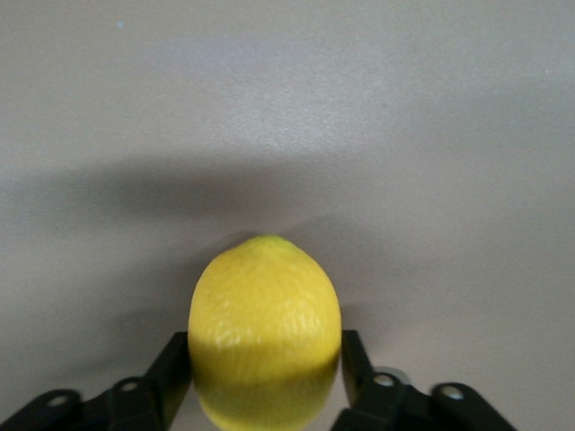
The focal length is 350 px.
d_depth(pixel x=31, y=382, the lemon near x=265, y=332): 5.5 cm
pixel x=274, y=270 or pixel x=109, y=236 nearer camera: pixel x=274, y=270
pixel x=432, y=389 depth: 10.6 cm
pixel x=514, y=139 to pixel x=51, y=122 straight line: 22.4 cm
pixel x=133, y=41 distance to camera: 15.3 cm
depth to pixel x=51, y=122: 15.5 cm
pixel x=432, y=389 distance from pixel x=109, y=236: 15.1 cm
